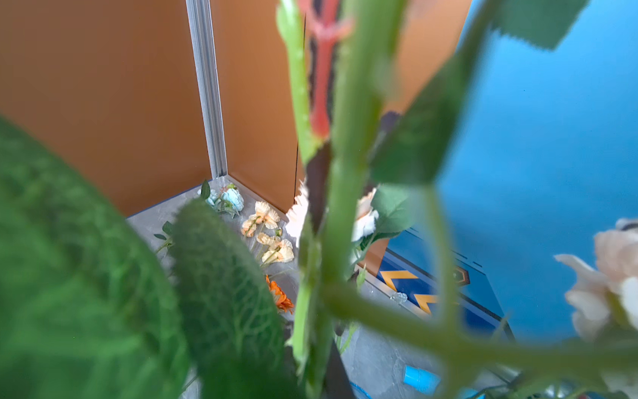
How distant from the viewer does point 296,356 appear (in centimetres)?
8.6

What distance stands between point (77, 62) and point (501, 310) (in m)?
0.947

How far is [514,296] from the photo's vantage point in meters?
0.462

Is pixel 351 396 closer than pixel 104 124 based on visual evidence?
Yes

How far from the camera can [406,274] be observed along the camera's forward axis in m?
0.584

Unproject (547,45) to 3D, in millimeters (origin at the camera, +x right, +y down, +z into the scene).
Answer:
(60, -38, 69)

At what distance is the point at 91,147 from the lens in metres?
0.573

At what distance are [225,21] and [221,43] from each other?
55mm

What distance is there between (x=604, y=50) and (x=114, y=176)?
0.921m

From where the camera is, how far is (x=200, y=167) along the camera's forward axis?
84.2cm

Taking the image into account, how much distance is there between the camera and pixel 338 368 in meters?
0.073

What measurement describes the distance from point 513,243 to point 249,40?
64.8 centimetres

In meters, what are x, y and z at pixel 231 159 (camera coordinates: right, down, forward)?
(-0.302, -0.130, 0.852)

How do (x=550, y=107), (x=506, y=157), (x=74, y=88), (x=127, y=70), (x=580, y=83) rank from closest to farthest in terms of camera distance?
(x=580, y=83)
(x=550, y=107)
(x=506, y=157)
(x=74, y=88)
(x=127, y=70)

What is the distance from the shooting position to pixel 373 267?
644 mm

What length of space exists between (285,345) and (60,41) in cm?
70.4

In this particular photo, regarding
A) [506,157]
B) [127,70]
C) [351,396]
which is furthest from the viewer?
[127,70]

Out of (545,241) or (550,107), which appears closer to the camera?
(550,107)

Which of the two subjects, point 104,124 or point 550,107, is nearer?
point 550,107

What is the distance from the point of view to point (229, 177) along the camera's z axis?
34.26 inches

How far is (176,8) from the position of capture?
1.929 ft

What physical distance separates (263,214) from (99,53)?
489 mm

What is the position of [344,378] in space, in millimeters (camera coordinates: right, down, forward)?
(7, 44, 70)
